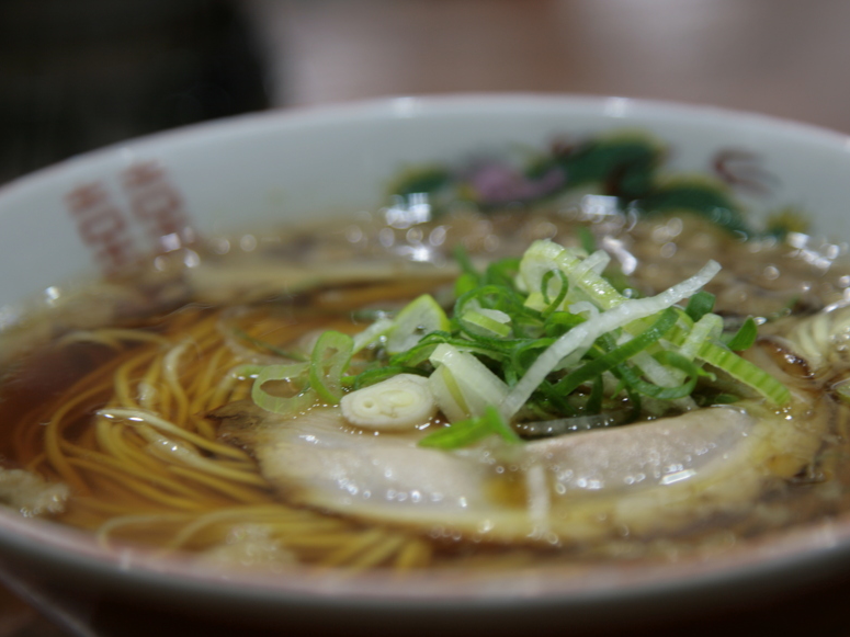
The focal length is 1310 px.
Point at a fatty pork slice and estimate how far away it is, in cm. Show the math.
Position in the image: (529, 474)
Edges: (264, 474), (812, 456)
Size in the image = √((812 - 264)² + (474 - 456)²) = 548 px
True size ≈ 8.7 cm
Distance = focal length · true size / size in the image = 1310 · 8.7 / 548 = 20.8 cm
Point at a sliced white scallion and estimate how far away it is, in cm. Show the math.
Position in the image: (600, 329)
Edges: (499, 406), (716, 262)
Size in the image = √((716 - 499)² + (406 - 262)²) = 260 px
True size ≈ 4.2 cm
Distance = focal length · true size / size in the image = 1310 · 4.2 / 260 = 21.2 cm
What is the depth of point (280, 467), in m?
0.217
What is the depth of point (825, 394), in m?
0.233
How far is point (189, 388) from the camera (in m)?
0.249
